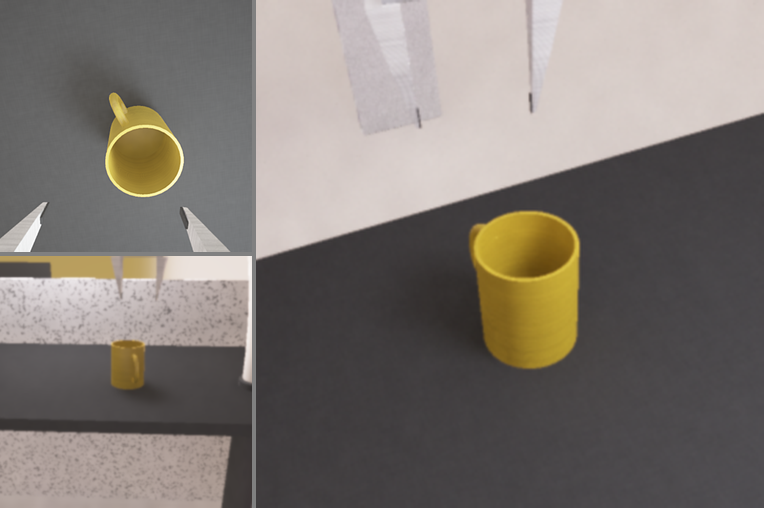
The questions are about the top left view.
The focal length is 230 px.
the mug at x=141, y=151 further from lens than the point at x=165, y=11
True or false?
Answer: true
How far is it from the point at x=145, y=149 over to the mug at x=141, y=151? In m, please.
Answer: 0.007 metres
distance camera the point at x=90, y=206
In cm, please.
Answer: 40.6 centimetres
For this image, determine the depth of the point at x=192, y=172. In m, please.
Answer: 0.391 metres
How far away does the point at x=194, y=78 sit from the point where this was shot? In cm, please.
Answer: 35.0 centimetres
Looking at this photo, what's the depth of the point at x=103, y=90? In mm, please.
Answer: 353 millimetres
